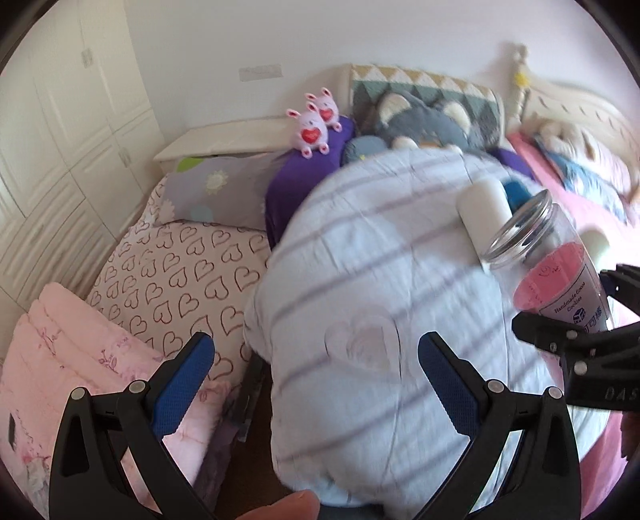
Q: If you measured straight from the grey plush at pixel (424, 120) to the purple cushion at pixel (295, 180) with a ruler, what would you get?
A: ~557 millimetres
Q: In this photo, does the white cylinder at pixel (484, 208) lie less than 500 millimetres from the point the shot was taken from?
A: yep
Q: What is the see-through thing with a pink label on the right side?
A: A clear jar
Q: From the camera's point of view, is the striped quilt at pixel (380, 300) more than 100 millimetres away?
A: yep
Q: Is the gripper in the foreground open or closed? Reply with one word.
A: Open
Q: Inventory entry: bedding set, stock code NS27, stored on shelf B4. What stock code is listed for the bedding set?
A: The bedding set's stock code is NS27.
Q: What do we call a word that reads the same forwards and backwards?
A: A word that reads the same both ways is called a palindrome.
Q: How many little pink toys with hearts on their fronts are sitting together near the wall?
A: Two
